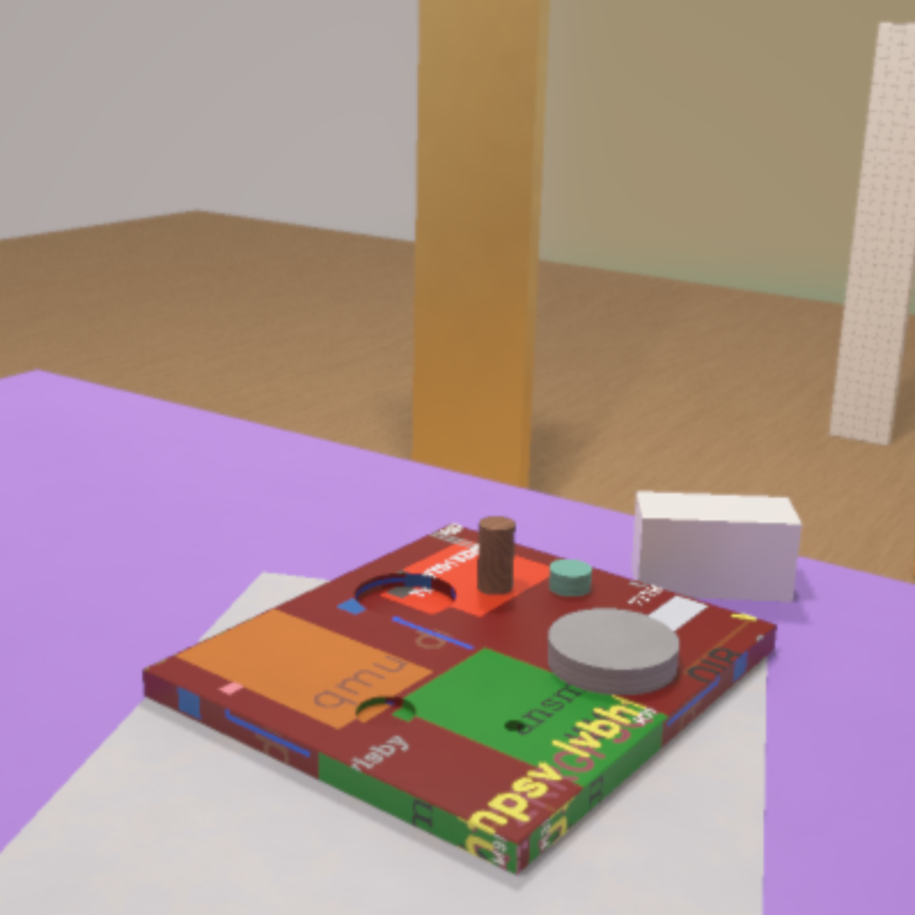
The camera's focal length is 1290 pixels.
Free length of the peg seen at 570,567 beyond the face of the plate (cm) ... 1 cm
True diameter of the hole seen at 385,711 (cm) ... 2 cm
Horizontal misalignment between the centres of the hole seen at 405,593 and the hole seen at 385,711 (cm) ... 9 cm
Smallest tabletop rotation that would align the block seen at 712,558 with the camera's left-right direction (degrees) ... 3°
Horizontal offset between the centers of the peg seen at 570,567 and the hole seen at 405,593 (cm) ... 7 cm
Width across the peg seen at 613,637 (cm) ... 5 cm
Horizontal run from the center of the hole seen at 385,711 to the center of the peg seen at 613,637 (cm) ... 9 cm
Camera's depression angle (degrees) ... 19°
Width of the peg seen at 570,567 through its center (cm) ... 2 cm
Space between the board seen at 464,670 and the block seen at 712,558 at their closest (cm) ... 1 cm
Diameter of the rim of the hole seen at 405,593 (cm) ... 4 cm
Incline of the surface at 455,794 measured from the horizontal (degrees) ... 0°
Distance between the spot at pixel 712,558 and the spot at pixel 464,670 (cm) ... 14 cm
